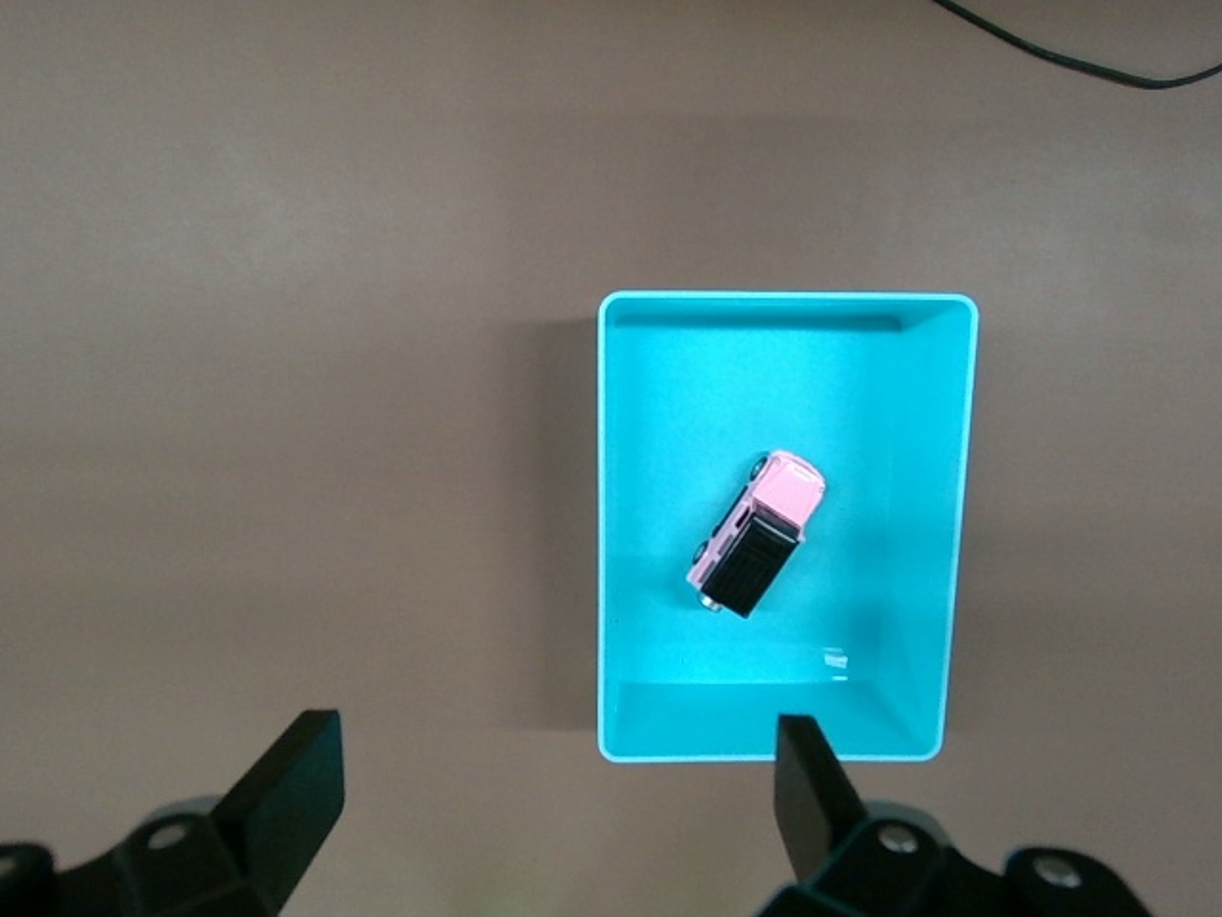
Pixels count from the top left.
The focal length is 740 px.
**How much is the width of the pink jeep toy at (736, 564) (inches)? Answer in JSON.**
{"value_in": 2.1}

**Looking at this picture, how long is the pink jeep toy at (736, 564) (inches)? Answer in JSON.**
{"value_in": 5.1}

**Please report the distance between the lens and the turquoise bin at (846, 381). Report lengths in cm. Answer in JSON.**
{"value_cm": 57.4}

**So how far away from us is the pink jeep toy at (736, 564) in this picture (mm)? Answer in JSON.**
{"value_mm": 546}

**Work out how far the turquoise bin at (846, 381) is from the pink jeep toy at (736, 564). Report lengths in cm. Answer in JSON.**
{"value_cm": 16.8}

